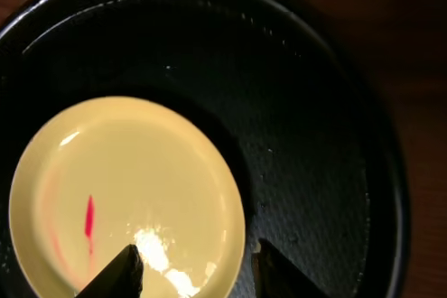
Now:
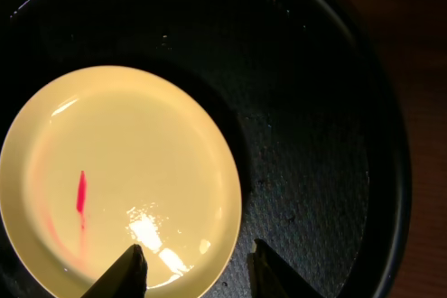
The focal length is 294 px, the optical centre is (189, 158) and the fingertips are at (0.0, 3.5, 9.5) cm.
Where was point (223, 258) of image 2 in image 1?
[229, 281]
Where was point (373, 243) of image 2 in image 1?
[376, 264]
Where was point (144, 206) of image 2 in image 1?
[151, 229]
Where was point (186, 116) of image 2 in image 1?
[189, 143]
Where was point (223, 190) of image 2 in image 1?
[227, 213]
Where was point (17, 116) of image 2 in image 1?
[28, 146]
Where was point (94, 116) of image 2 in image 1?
[100, 144]
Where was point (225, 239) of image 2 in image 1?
[230, 262]
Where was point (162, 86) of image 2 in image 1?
[165, 114]
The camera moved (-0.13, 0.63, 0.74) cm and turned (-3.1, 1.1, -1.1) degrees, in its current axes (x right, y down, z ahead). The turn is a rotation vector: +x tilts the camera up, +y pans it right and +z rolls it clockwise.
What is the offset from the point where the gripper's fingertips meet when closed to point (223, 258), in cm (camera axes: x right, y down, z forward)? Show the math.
Same point in image 1: (229, 281)
Lens distortion: small
Corrected for the turn = (229, 281) rotated by (3.1, -1.1, 1.1) degrees = (220, 263)
Parallax in y = 263 - 258 = 5 px, too small to triangulate
Estimated depth: about 19.8 cm
Right of the camera = (x - centre x) * depth / focal length = (223 - 189) * 19.8 / 294 = 2.3 cm
Down from the camera = (y - centre y) * depth / focal length = (258 - 158) * 19.8 / 294 = 6.7 cm
Offset = (right, down, depth) - fingertips = (2.3, 6.7, 19.8) - (0.0, 3.5, 9.5) = (2.3, 3.2, 10.3) cm
Between the fingers? no
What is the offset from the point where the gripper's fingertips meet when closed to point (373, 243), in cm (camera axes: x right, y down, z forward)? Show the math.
Same point in image 1: (376, 264)
Lens distortion: small, but the parallax is too slight for a reliable depth
Estimated depth: about 18.5 cm
Right of the camera = (x - centre x) * depth / focal length = (373 - 189) * 18.5 / 294 = 11.6 cm
Down from the camera = (y - centre y) * depth / focal length = (243 - 158) * 18.5 / 294 = 5.3 cm
Offset = (right, down, depth) - fingertips = (11.6, 5.3, 18.5) - (0.0, 3.5, 9.5) = (11.6, 1.8, 9.0) cm
Between the fingers? no
